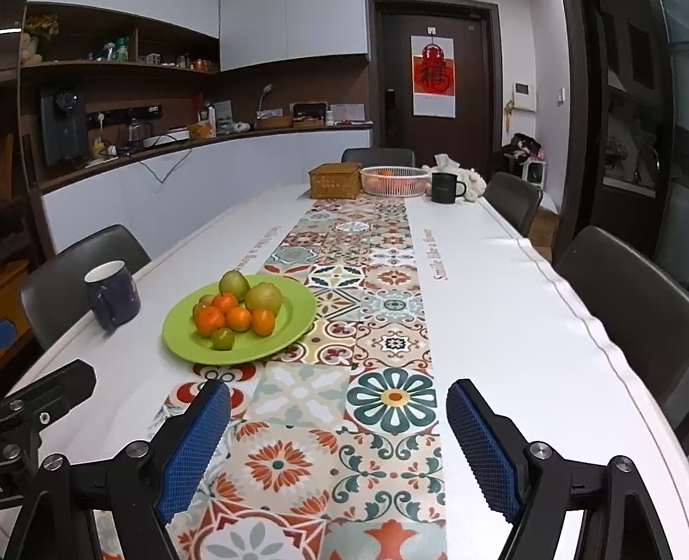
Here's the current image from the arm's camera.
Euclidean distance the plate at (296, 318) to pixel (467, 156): 244.3 centimetres
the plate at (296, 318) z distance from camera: 43.0 centimetres
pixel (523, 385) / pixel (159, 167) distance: 155.6 centimetres
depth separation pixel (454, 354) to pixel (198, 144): 117.3 centimetres
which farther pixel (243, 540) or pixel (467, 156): pixel (467, 156)
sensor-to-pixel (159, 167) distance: 127.2 centimetres
